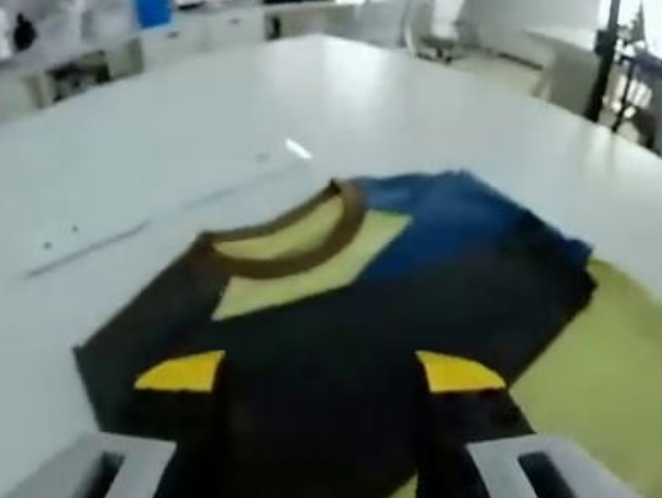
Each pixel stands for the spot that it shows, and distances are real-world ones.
* **range the spot at pixel 121,327 to the spot at pixel 576,48:** 208 cm
* **distant one of the spot at pixel 55,9, the spot at pixel 182,111:** the spot at pixel 55,9
* **true distance the spot at pixel 403,265 to the spot at pixel 445,310:** 4 cm
* **depth to the spot at pixel 121,327:** 19 cm
* **straight-line distance the spot at pixel 182,111 to the spot at pixel 55,9:** 628 cm
* **distance from camera to the spot at pixel 403,265:** 23 cm
* **lens-to-spot at pixel 576,48 distance:** 132 cm
